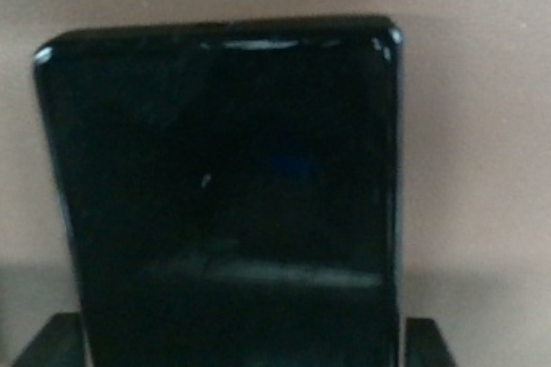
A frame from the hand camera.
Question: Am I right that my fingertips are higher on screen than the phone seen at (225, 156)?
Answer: No.

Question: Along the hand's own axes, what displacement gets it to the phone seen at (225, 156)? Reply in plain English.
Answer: 0.002 m to the left, 0.056 m up and 0.038 m back from the fingertips.

